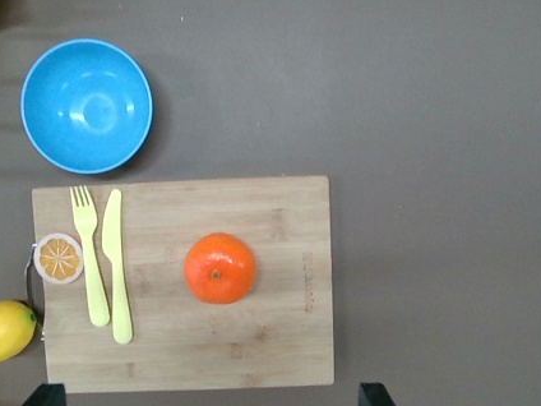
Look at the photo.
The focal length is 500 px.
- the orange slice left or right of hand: Left.
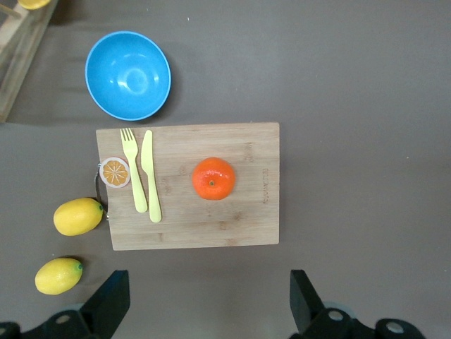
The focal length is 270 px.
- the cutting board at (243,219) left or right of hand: Right.
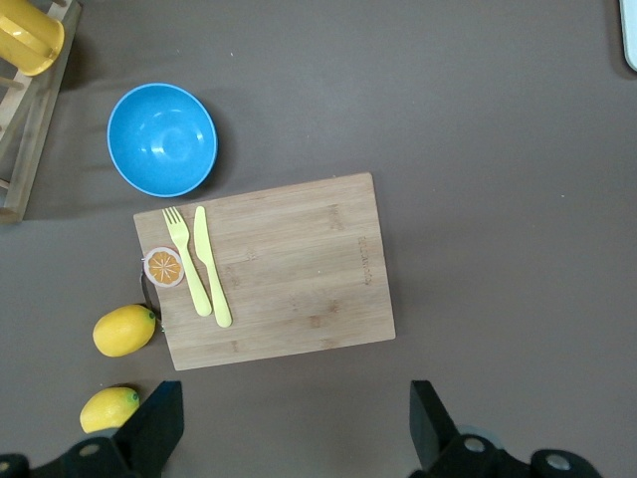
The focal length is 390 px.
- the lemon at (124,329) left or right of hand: Left.
